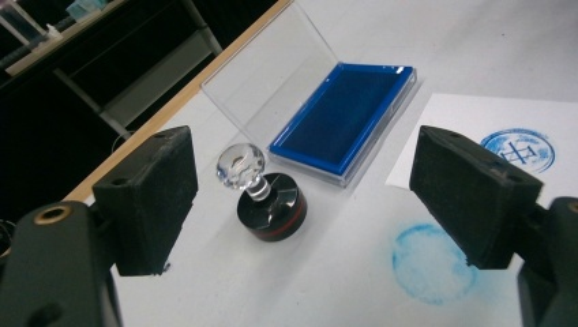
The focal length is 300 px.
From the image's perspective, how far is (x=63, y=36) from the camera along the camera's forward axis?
3.615 feet

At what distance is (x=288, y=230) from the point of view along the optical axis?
0.731 ft

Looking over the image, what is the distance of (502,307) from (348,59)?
0.289 meters

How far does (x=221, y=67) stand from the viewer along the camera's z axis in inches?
10.57

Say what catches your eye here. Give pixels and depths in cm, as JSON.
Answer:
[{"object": "stamp", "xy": [269, 198], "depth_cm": 22.6}]

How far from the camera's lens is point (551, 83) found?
8.82 inches

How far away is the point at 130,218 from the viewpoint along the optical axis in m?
0.069

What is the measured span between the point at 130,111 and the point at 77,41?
0.578m

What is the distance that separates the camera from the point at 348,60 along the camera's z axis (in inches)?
13.90

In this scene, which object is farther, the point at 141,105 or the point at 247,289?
the point at 141,105

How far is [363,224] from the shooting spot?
211 mm

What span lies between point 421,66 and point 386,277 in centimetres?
21.5

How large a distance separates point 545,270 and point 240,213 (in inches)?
7.63

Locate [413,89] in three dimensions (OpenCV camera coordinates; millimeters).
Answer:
(117, -71, 278)

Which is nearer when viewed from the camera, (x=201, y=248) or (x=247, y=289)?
(x=247, y=289)

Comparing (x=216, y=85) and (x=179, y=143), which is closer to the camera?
(x=179, y=143)

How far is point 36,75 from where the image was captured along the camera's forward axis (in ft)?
3.429

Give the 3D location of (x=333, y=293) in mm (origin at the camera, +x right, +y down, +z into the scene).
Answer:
(28, 83, 188)
